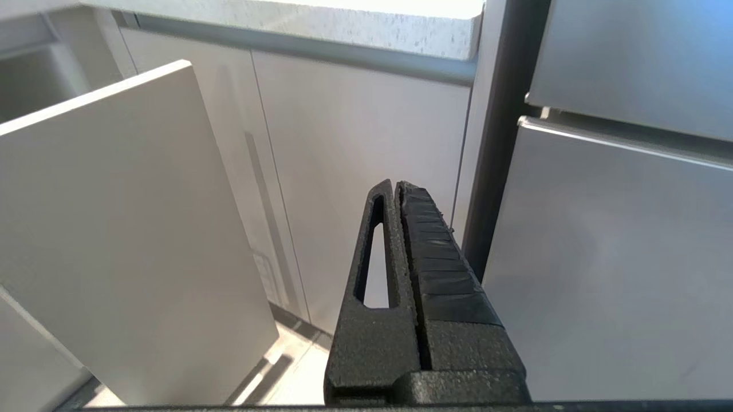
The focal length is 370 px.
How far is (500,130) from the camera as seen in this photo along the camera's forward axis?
0.415 m

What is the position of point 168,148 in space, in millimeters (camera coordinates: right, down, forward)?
(-269, -83, 489)

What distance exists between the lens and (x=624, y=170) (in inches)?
10.85

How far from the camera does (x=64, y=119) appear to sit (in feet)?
1.248

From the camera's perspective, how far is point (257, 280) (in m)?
0.749

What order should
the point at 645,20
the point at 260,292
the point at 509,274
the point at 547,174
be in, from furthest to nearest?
the point at 260,292, the point at 509,274, the point at 547,174, the point at 645,20

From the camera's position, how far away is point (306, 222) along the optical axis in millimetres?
673

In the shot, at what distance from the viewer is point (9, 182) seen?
1.174ft

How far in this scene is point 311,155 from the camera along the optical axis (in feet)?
1.847

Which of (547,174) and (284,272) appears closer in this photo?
(547,174)

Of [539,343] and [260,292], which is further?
[260,292]

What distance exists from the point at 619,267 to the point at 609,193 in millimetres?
75

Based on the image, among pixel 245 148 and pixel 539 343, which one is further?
pixel 245 148

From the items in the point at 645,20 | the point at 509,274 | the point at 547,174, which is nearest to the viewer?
the point at 645,20

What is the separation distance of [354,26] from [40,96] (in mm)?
625

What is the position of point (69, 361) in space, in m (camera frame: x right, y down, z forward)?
(-0.664, 0.337, 0.801)

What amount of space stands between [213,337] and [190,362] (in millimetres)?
54

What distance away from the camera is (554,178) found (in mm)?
306

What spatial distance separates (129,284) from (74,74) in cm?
41.2

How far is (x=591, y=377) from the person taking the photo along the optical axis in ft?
1.319

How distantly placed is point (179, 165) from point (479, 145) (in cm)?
40.4

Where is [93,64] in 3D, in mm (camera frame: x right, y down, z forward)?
(-497, -264, 649)

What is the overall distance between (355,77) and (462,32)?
14.6 cm
